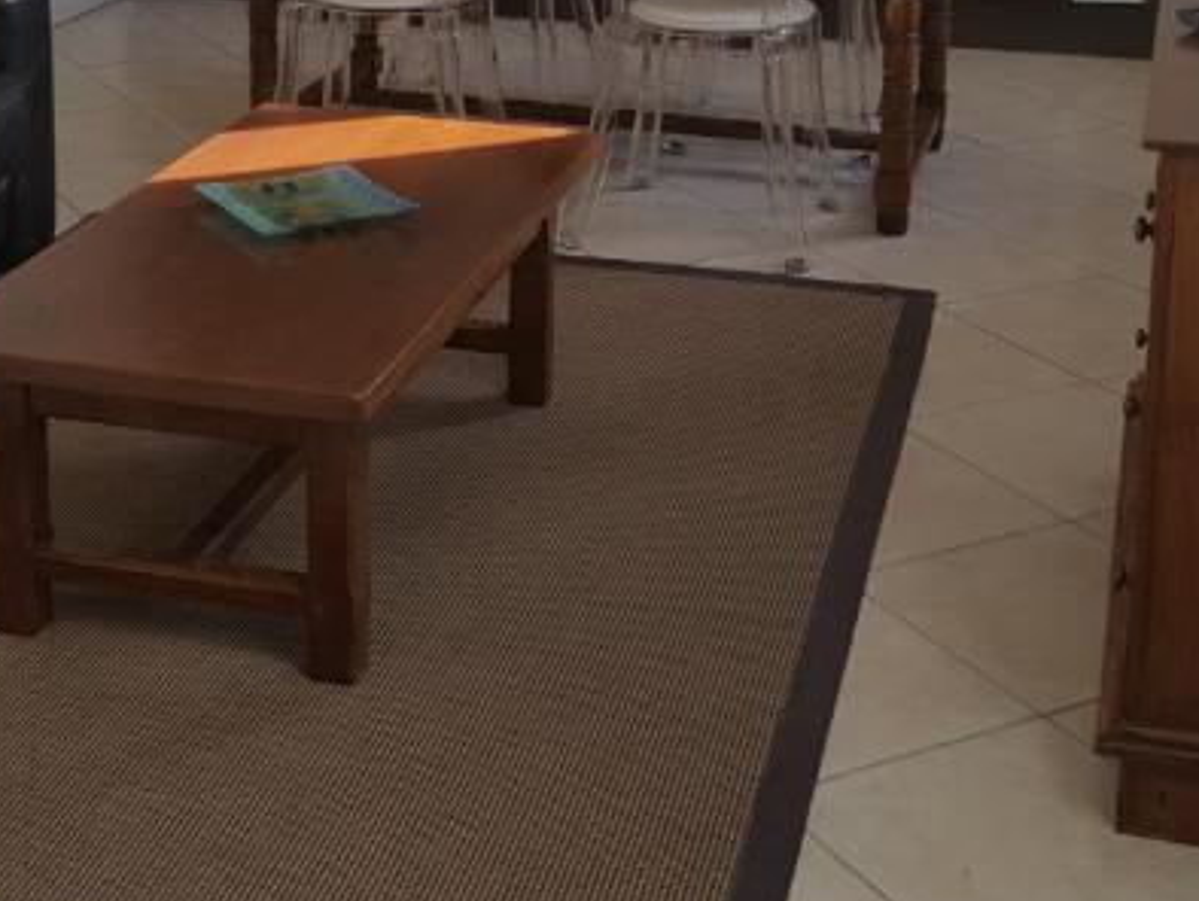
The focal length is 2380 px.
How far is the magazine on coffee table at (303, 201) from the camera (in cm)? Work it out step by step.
Edge pixels: (197, 188), (410, 208)
Real span ≈ 32.0 cm
Span in the image = √((410 − 197)² + (208 − 188)²) = 214 px
Distance = focal length × real span ÷ span in the image = 2380 × 32.0 ÷ 214 = 355.9 cm
